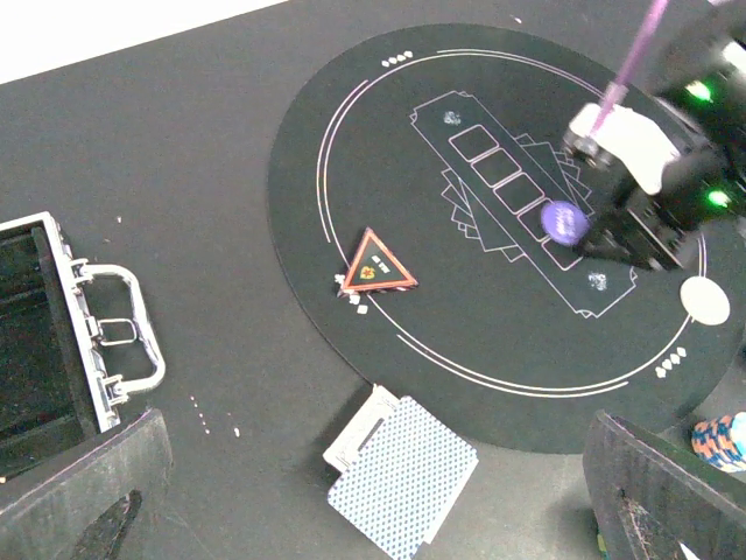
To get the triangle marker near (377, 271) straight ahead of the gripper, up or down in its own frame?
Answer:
Shift down.
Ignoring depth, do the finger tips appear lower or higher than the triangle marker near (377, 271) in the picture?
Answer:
In the picture, the finger tips appear lower than the triangle marker near (377, 271).
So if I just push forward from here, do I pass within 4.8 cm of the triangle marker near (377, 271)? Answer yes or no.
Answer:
no
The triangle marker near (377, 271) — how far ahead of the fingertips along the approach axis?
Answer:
The triangle marker near (377, 271) is 0.278 m ahead.
